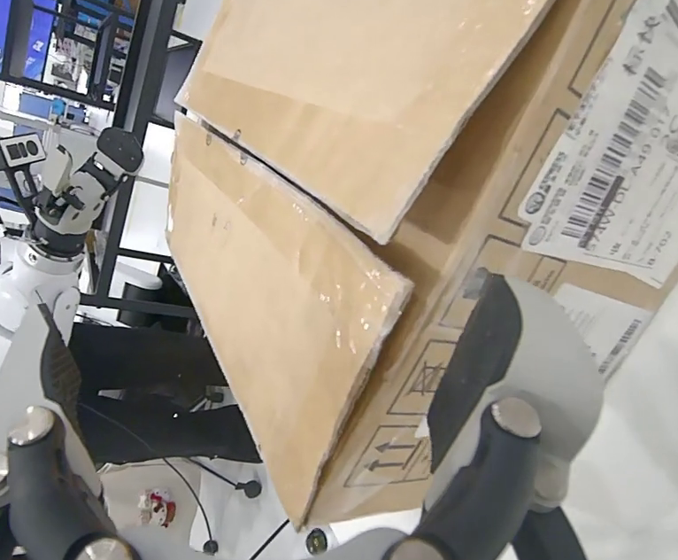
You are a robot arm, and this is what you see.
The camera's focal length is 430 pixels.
**I want to know how far point (106, 141) is from the camera. (Unit: cm)**
46.9 cm

**What's the distance to point (589, 509) from the camera position in cm?**
24.2 cm

**how much deeper in the frame is point (626, 462) than point (334, 552)
(Unit: cm)**
17.0 cm

